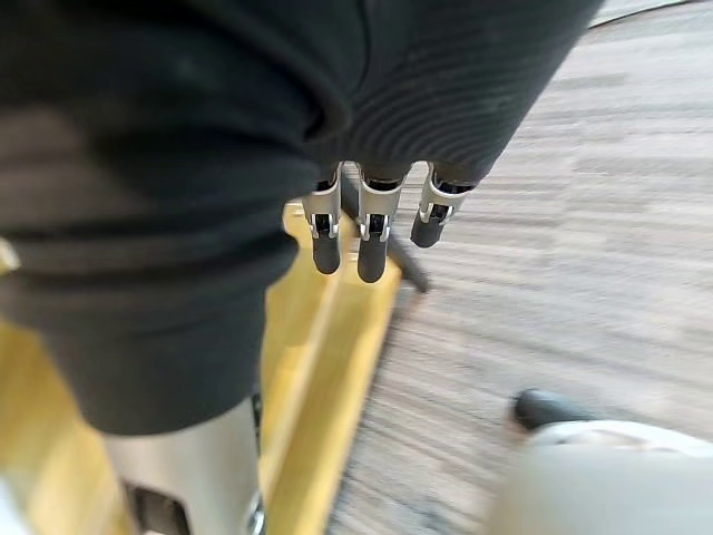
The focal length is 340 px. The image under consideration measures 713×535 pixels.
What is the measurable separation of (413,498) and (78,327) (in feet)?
2.01

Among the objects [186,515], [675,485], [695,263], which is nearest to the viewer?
[186,515]

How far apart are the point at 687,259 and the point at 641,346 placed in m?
0.14

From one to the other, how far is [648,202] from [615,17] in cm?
38.1

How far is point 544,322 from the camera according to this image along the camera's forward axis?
0.52m

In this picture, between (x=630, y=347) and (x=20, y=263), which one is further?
(x=630, y=347)

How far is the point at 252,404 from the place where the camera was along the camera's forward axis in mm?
69

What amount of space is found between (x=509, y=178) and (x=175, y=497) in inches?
26.20

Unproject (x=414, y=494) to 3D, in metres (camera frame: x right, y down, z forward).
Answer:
(0.108, 0.340, 0.537)

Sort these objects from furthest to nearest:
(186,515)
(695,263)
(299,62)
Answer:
(695,263)
(186,515)
(299,62)

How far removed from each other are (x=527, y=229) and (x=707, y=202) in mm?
228

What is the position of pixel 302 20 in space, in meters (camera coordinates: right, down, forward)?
(-0.005, -0.030, 0.038)

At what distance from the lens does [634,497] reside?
0.11 meters

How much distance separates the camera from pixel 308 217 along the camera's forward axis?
141mm

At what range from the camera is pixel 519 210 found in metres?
0.58

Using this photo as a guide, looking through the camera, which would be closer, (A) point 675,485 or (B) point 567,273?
(A) point 675,485

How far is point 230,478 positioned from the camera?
6.6 centimetres

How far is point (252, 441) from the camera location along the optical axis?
7.1cm

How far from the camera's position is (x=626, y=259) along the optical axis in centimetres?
48.4

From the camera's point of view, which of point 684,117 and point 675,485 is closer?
point 675,485

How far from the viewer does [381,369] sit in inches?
24.33

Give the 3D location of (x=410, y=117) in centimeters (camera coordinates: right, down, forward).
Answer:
(1.2, -3.1, 6.3)
